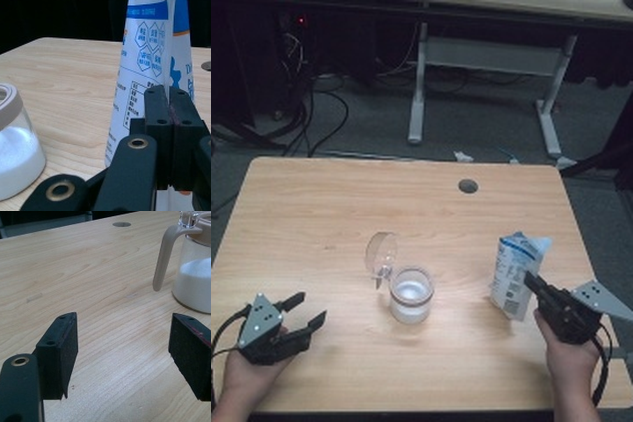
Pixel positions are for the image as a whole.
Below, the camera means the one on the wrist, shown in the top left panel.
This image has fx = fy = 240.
Could you estimate how far the spot at column 2, row 133 is from the camera? I need it in millimeters.
approx. 225 millimetres
is the spot at column 30, row 63 nearer to camera compared to the spot at column 61, row 87
(Y/N)
N
Estimate the camera's range to the spot at column 185, row 178. I need it in millimeters.
approx. 81 millimetres
Please tell me the depth of the spot at column 25, row 100 as seen from the camera. I need it in millimeters.
approx. 428 millimetres
In this picture, how far from the camera is the spot at column 191, row 129? I need it in millimeters.
approx. 76 millimetres
Tell me how far into the scene the spot at column 152, row 155 sits, measured from the camera. I need it in millimeters.
approx. 67 millimetres
Compute the norm of the vector from the spot at column 152, row 155 to the spot at column 191, row 129. I need it in millimeters.
approx. 19 millimetres
Could you tell me how far apart the spot at column 185, row 178 and the spot at column 30, row 63 really are? I need it in millimeters.
approx. 559 millimetres
